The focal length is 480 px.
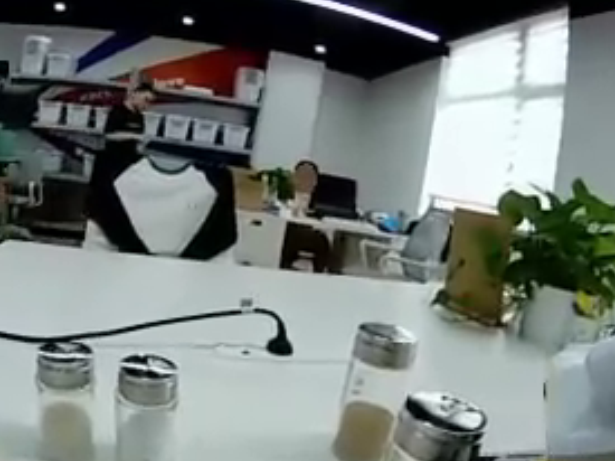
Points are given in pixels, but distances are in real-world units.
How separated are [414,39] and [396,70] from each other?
25.95 inches

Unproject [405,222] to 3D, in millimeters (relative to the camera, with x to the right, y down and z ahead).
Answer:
(824, -72, 3881)

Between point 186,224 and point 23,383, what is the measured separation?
970mm

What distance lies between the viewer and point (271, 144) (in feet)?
17.101

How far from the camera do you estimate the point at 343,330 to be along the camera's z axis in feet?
2.592

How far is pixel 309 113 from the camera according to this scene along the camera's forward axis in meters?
5.344

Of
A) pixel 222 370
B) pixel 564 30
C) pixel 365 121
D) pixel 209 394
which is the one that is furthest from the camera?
pixel 365 121

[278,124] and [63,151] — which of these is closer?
[63,151]

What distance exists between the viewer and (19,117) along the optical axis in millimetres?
3174

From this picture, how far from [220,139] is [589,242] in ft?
15.044

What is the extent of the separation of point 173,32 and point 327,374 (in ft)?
17.452

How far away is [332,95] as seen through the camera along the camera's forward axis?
18.000 ft

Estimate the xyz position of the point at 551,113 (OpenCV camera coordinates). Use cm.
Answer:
(175.0, -86.6, 297.9)

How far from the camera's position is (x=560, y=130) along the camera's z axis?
113.68 inches

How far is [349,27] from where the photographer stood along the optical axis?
4991mm

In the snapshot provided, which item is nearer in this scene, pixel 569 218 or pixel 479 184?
pixel 569 218

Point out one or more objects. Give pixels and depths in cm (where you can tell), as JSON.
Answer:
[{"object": "black cable", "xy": [103, 330]}, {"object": "potted plant", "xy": [562, 253], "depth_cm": 85.9}]

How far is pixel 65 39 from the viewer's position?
184.34 inches
